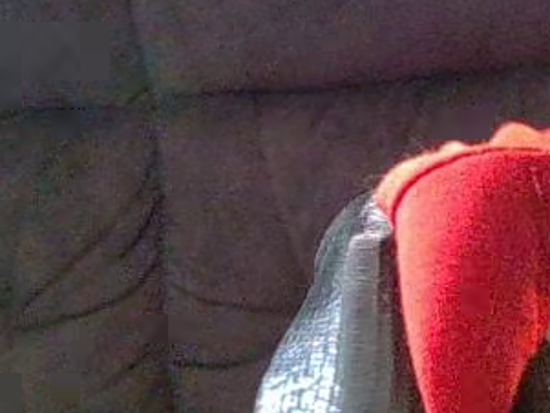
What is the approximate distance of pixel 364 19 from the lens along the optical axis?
1.814 ft

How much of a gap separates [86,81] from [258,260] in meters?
0.215

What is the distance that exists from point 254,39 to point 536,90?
22.3 centimetres

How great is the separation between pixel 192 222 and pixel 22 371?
0.209 meters

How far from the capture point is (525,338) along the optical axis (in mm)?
59

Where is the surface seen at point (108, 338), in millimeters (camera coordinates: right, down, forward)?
(-143, 115, 684)

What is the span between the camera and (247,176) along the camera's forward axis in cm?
62.4

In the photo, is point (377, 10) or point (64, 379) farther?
point (64, 379)

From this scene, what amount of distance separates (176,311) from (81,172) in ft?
0.481

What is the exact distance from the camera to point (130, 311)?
68.1 centimetres

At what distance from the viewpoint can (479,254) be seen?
0.058 metres

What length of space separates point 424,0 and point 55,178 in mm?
358

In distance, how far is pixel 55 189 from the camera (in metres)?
0.684

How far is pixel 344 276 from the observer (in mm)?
71

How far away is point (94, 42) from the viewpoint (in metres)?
0.648

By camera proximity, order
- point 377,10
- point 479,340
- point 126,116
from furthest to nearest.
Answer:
1. point 126,116
2. point 377,10
3. point 479,340

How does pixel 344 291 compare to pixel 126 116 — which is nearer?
pixel 344 291

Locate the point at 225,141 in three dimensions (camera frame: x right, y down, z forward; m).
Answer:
(-0.040, -0.055, 0.632)

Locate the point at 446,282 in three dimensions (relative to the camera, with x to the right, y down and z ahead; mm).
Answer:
(14, 6, 59)

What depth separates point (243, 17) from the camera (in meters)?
0.590

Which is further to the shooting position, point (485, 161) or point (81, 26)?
point (81, 26)

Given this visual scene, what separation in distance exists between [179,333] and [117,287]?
67mm

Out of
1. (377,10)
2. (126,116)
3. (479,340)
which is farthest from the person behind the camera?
(126,116)
